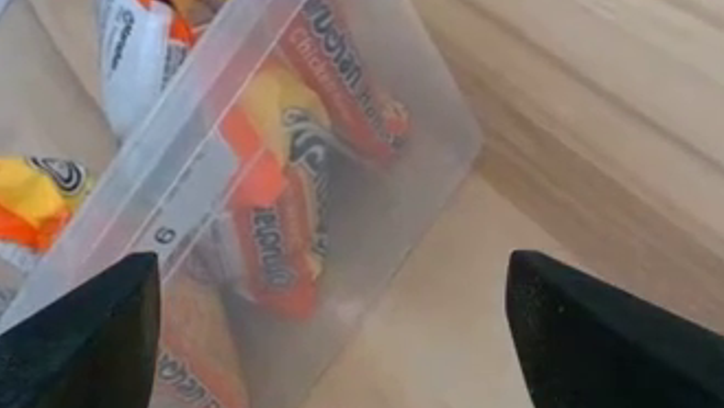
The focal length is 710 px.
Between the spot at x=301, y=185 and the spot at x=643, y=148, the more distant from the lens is the spot at x=643, y=148.
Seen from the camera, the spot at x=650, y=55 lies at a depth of 26.0 cm.
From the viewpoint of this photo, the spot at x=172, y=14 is 22.0 cm away.
